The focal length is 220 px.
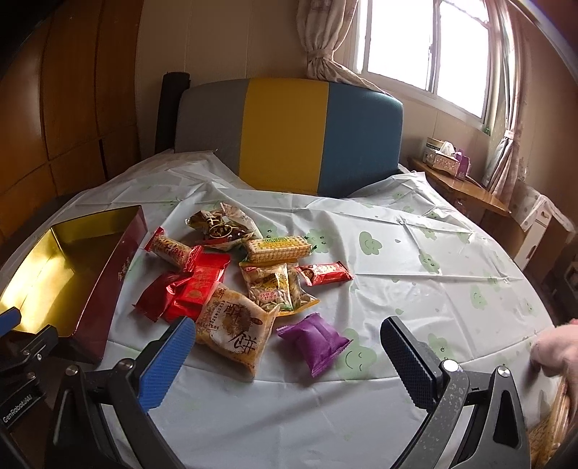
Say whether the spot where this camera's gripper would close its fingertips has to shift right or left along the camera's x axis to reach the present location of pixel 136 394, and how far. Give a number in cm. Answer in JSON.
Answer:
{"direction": "left", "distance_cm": 5.1}

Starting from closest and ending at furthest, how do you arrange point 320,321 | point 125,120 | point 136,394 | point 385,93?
point 136,394 < point 320,321 < point 385,93 < point 125,120

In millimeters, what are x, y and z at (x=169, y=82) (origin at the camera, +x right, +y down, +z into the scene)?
(-648, -939, 823)

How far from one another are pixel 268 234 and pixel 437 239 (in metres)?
0.372

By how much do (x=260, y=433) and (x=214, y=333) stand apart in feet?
0.340

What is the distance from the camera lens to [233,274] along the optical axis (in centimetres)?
28.9

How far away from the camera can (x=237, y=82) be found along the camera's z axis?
0.798 meters

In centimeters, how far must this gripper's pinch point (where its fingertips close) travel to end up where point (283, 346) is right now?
10.3

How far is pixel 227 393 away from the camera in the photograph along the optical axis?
0.166 metres

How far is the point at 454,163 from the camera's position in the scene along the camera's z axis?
85.8 centimetres

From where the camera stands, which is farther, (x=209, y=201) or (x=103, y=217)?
(x=209, y=201)

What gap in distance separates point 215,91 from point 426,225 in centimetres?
104.5

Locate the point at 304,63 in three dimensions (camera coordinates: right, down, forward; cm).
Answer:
(9.2, -101.9, 87.1)

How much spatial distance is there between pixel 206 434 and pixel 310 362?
0.379ft

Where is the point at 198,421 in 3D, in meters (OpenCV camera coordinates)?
(-0.076, 0.146, 0.138)

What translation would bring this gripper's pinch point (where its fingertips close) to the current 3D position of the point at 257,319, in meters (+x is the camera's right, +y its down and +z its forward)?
(-0.028, 0.025, 0.065)

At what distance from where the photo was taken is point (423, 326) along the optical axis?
240 millimetres

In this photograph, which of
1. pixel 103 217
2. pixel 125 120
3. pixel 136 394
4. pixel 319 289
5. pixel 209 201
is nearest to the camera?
pixel 136 394

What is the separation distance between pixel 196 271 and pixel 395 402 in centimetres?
27.2

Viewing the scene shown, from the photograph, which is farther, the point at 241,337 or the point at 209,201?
the point at 209,201

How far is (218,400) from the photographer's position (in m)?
0.158

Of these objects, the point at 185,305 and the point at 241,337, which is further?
the point at 185,305

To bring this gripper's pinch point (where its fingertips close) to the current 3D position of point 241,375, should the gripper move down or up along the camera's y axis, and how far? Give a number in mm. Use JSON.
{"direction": "down", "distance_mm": 78}

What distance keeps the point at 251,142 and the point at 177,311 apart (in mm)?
886

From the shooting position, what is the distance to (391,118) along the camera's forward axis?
798mm

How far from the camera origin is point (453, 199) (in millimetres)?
735

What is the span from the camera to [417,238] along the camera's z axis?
40.9 cm
